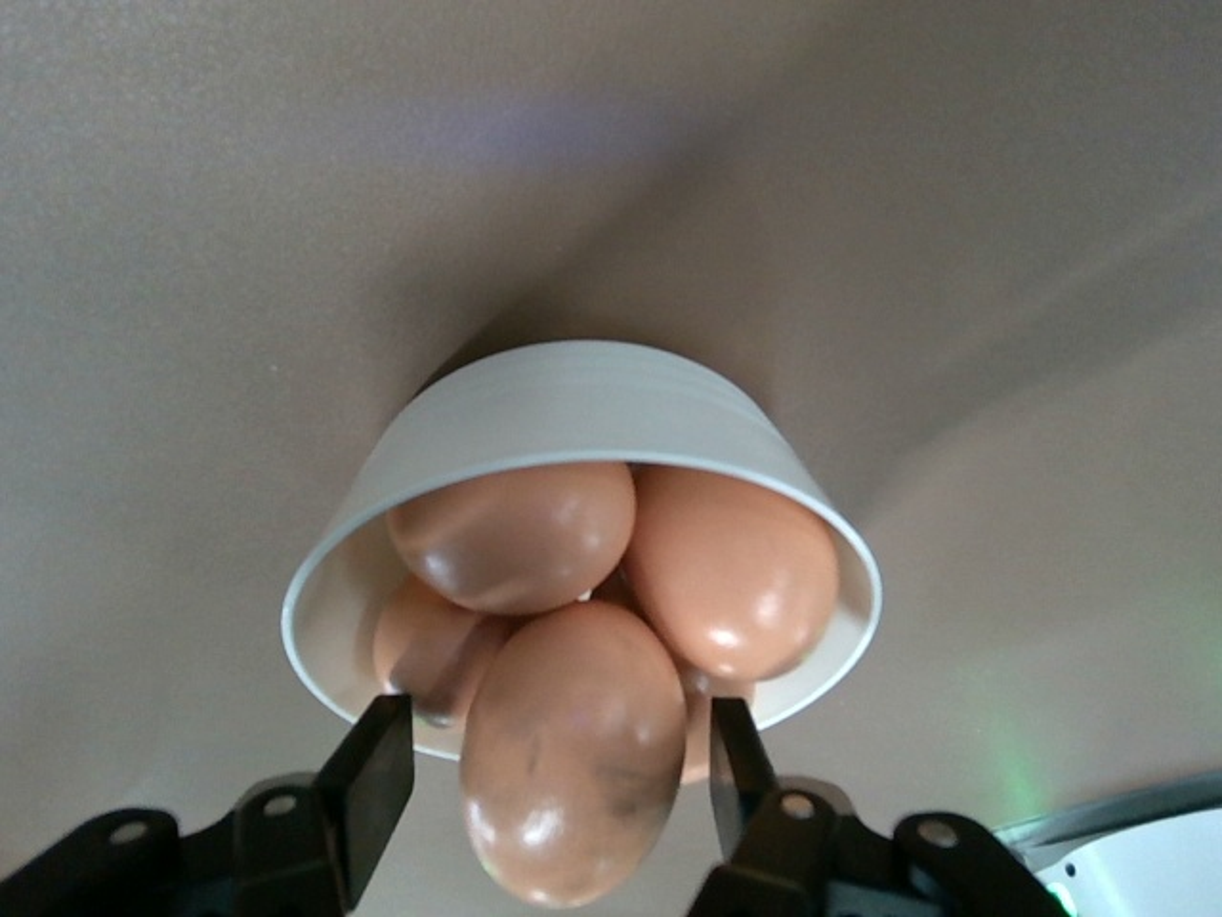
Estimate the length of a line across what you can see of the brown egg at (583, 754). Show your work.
Actual size ≈ 3.8 cm
Edge pixels: (467, 734), (679, 772)
Size in the image = √((679 − 467)² + (772 − 734)²) = 215 px
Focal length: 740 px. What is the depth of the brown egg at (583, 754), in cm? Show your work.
Depth = focal length × actual size ÷ size in the image = 740 × 3.8 ÷ 215 = 13.1 cm
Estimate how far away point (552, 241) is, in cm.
13.6
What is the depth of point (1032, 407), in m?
0.177
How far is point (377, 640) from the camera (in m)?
0.153
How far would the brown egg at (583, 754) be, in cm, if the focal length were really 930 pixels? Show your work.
Depth = focal length × actual size ÷ size in the image = 930 × 3.8 ÷ 215 = 16.4 cm
